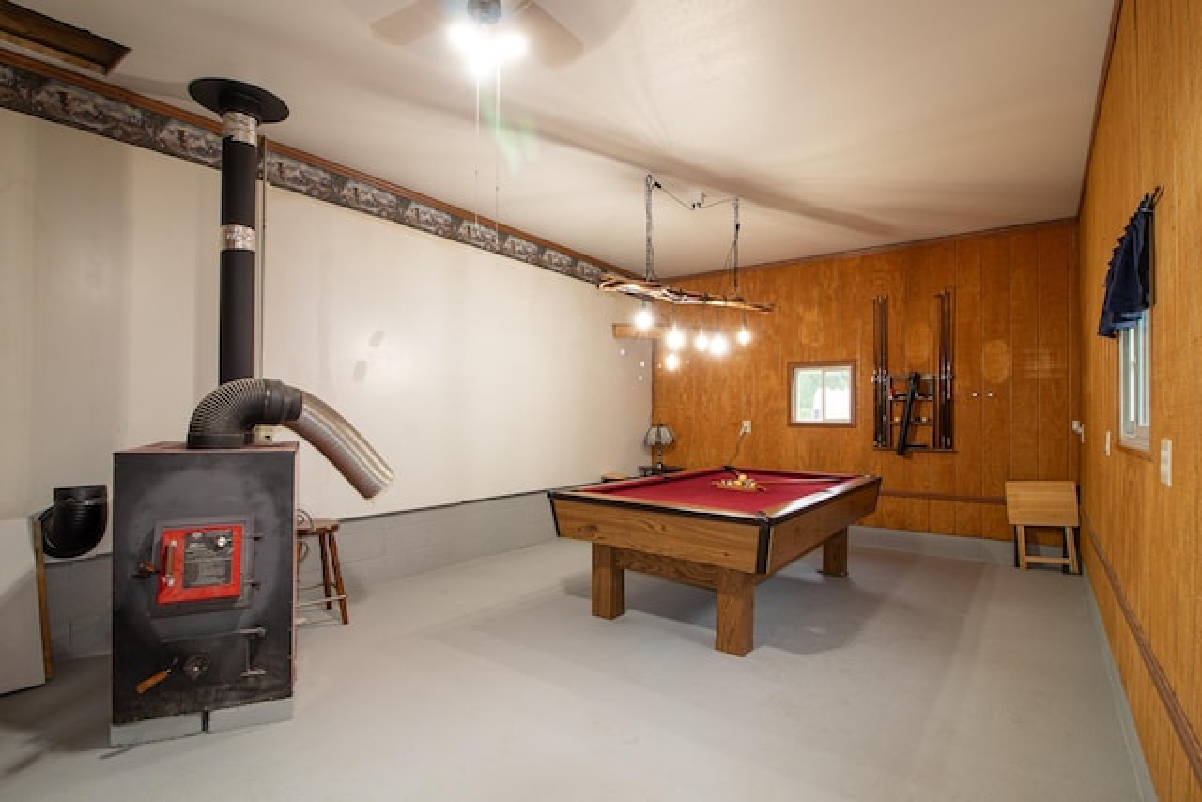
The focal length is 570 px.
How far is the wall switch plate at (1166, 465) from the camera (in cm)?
175.1
